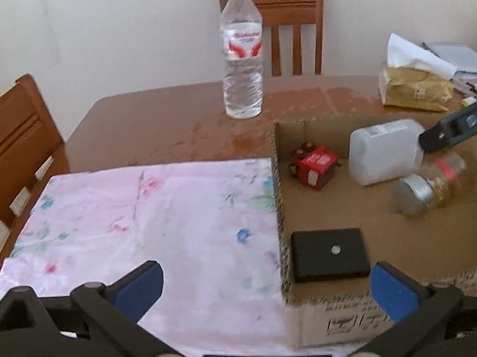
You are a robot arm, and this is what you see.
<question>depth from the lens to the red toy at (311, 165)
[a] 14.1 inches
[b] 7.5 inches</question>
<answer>[a]</answer>
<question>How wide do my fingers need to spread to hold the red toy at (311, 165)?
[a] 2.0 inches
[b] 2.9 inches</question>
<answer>[a]</answer>
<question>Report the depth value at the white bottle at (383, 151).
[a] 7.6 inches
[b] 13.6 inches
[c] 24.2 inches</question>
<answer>[b]</answer>
